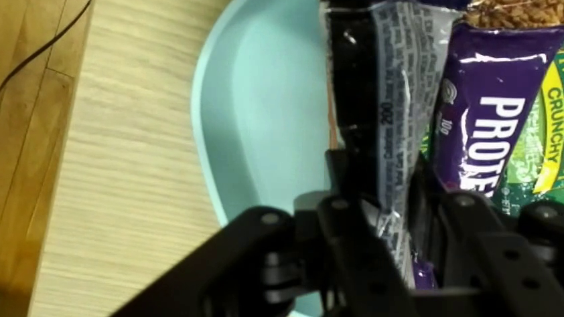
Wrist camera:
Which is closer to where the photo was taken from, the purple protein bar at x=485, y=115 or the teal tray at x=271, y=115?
Going with the purple protein bar.
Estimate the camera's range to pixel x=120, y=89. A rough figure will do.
The camera is 21 cm from pixel x=120, y=89.
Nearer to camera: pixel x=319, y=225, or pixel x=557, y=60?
Pixel x=319, y=225, it seems.
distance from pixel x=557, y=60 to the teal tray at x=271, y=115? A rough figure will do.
I get 12 cm.
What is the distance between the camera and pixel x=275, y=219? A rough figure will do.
Roughly 12 cm.
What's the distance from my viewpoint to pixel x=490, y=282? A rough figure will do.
I'd say 9 cm.
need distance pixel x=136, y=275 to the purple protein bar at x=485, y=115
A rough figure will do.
They're about 19 cm apart.
